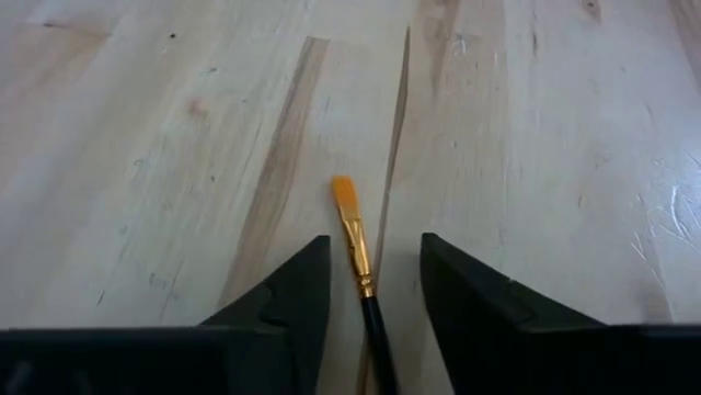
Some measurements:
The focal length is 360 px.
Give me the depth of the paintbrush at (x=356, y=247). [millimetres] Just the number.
98

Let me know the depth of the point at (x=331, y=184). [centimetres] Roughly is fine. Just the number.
11

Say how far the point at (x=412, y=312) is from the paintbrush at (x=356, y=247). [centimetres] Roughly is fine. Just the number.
2

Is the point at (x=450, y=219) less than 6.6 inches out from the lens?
Yep.

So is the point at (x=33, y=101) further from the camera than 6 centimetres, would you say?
Yep.

